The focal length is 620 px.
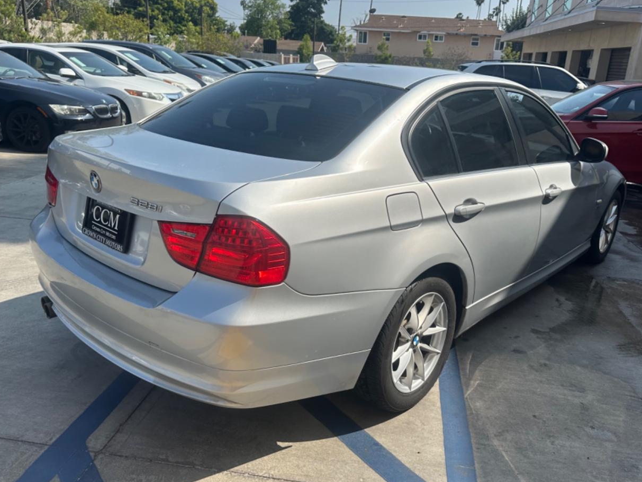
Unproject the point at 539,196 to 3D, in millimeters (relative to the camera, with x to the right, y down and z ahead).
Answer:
(1377, -279, 3876)

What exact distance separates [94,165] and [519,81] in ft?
43.9

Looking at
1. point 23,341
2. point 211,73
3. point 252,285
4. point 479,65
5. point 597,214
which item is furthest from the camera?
point 211,73

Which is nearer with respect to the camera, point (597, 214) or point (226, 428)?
point (226, 428)

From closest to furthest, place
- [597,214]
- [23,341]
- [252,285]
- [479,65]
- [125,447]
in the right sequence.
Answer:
[252,285] → [125,447] → [23,341] → [597,214] → [479,65]

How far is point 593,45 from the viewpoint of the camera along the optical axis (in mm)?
24013

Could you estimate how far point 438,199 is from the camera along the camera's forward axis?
2987 mm

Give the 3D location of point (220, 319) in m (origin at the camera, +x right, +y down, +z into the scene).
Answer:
(-0.37, 0.29, 2.30)

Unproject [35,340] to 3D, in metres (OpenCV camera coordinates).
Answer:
(-1.65, 0.57, 3.63)

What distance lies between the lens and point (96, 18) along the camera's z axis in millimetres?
29286

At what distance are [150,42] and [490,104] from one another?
1398 inches

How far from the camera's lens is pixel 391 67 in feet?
12.1

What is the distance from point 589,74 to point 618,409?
78.4 ft

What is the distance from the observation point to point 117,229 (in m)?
2.67

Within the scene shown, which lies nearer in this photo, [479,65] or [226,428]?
[226,428]

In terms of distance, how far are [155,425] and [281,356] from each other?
0.92 metres

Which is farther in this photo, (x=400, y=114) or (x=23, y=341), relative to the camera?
(x=23, y=341)

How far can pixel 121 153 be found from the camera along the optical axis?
9.17ft

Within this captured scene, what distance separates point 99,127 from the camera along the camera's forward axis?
979 centimetres

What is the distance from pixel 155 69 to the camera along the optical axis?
46.5 ft

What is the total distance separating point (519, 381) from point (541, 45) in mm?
33036

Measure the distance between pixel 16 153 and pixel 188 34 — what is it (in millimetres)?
37059

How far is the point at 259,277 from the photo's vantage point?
2321mm
